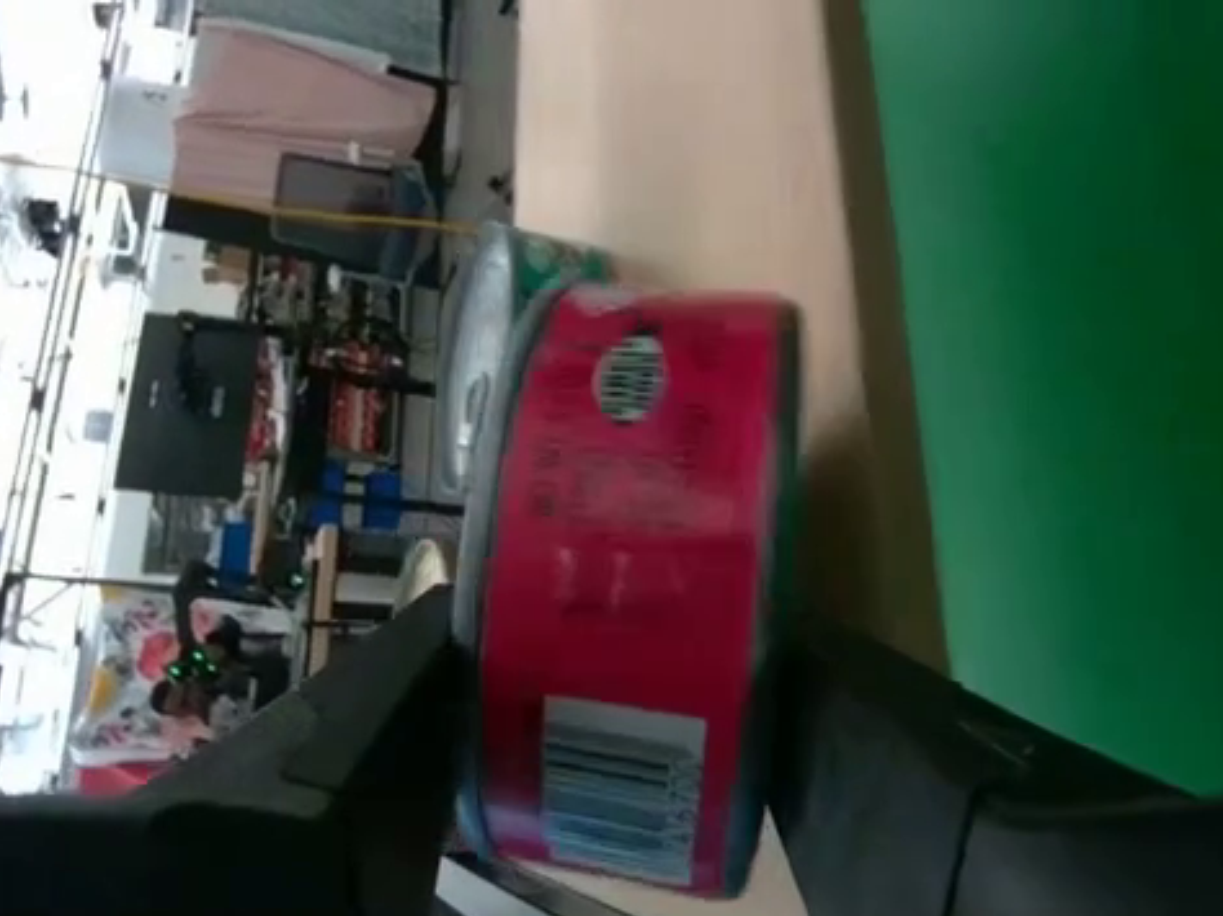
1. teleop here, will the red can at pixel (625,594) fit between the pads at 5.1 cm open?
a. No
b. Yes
b. Yes
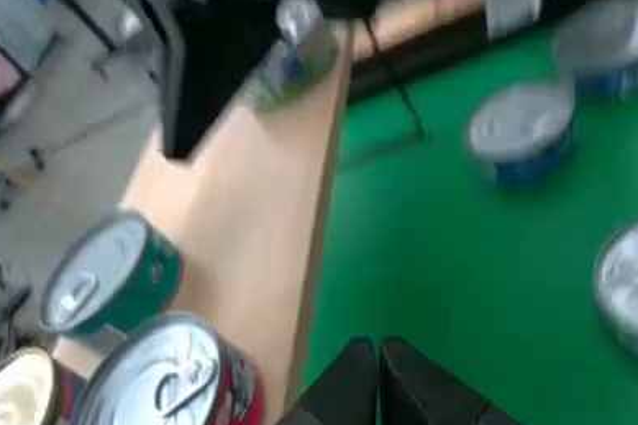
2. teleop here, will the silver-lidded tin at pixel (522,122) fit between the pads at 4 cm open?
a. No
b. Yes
a. No
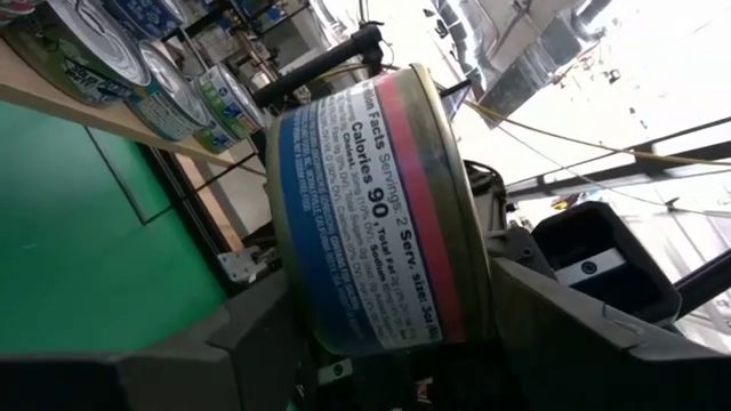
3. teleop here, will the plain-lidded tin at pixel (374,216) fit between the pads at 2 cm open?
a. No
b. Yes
a. No
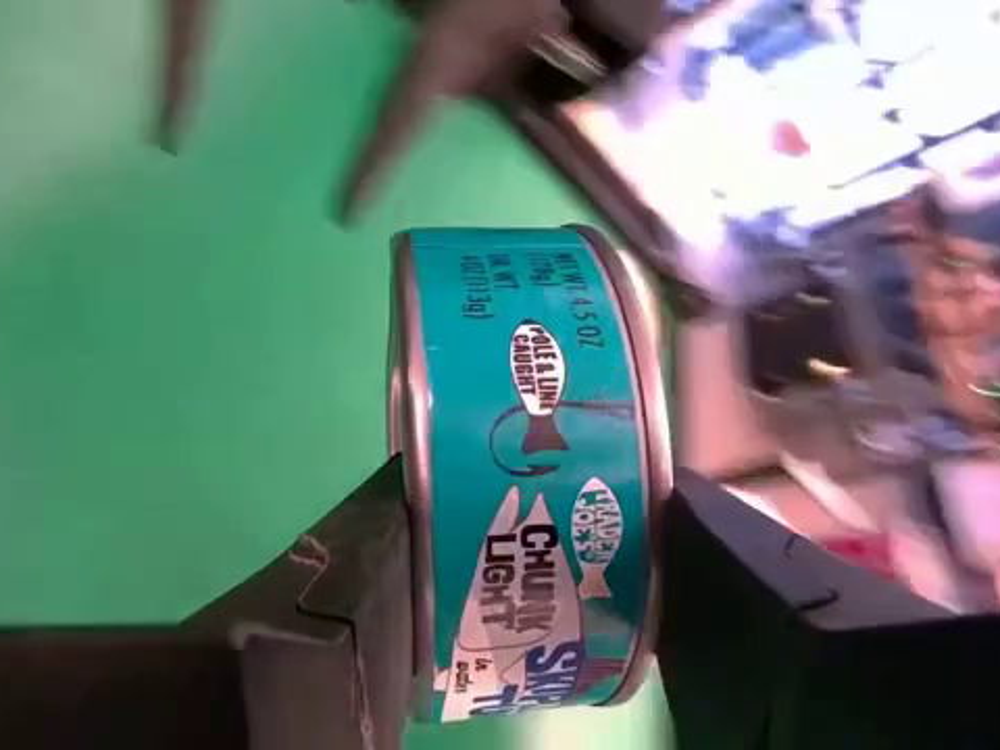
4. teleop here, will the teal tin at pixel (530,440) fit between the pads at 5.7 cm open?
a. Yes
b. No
a. Yes
